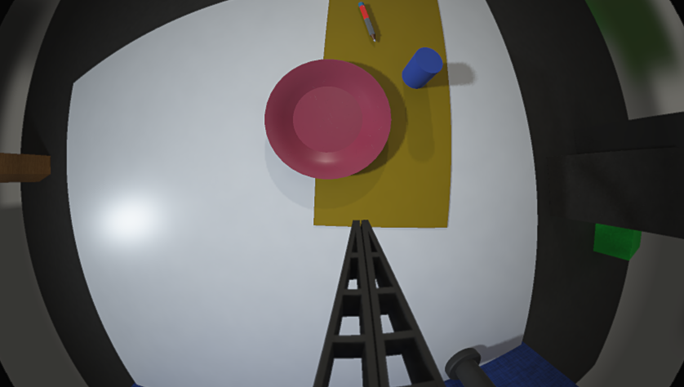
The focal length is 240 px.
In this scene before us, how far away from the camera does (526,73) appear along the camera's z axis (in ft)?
4.377

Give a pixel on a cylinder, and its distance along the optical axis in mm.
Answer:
[422, 68], 301 mm

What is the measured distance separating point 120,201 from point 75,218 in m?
0.233

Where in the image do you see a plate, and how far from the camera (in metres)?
[327,119], 0.358 metres

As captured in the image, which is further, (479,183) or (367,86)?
(479,183)

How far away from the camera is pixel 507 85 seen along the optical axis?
38.5 cm

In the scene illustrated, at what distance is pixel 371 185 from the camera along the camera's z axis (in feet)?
1.221

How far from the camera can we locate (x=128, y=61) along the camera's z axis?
0.323 metres

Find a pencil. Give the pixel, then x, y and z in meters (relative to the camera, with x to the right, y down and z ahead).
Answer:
(367,20), at (0.046, -0.312, 0.347)

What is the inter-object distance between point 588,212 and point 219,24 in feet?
6.939

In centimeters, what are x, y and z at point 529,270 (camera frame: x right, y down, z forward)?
(43.7, 18.0, 41.0)

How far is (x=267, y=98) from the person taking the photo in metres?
0.355

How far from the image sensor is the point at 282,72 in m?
0.355

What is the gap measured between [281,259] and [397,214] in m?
0.203

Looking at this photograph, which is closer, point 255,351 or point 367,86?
point 367,86

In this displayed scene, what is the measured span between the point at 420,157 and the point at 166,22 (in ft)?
6.807

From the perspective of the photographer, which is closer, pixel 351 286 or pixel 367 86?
pixel 367 86

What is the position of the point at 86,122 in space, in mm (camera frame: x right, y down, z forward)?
(-631, -175, 319)

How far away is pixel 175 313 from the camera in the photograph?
0.360m

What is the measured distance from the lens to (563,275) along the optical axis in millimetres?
1462
